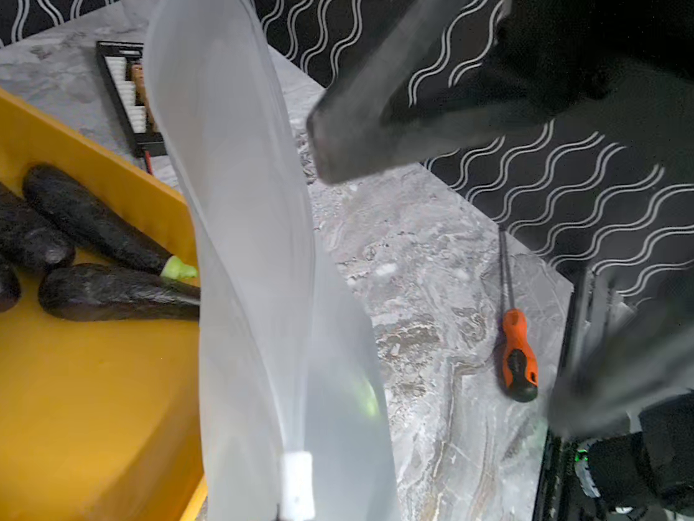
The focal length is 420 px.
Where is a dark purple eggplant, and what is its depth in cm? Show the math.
Pixel: (81, 291)
Opposite edges: (119, 266), (119, 319)
Span in the image = 319 - 266 = 53 px
Actual span: about 3.9 cm
Depth = focal length * actual span / span in the image = 420 * 3.9 / 53 = 30.9 cm
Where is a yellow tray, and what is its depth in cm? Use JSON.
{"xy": [61, 478], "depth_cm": 28.9}
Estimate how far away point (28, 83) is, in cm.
42.2
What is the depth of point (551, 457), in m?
0.453
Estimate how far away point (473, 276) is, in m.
0.536
